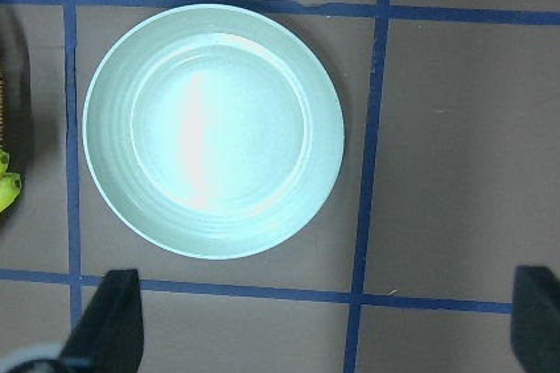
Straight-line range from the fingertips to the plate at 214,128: 0.33 m.
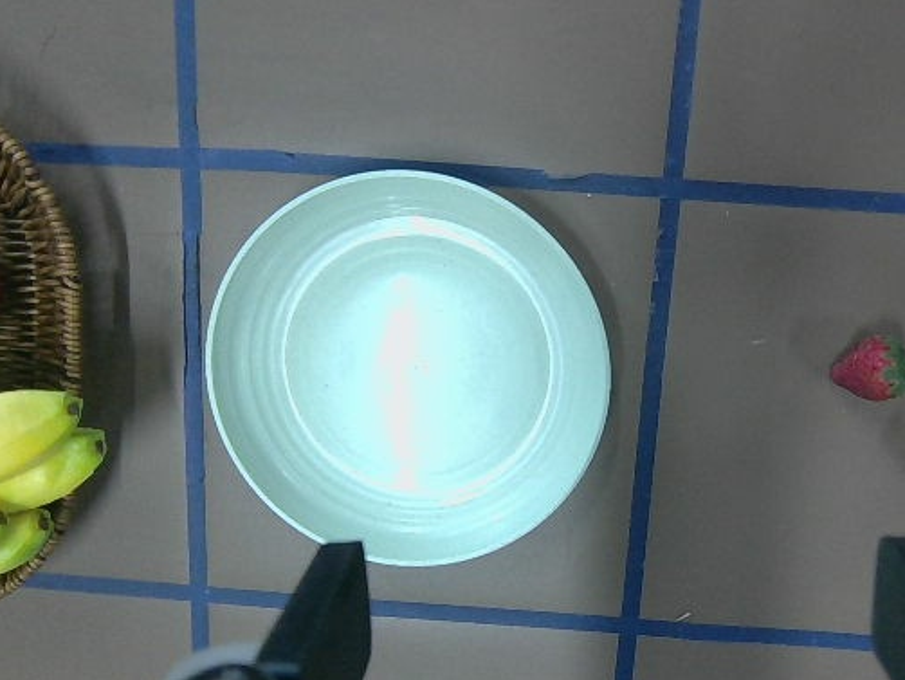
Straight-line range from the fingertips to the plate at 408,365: 0.29 m.
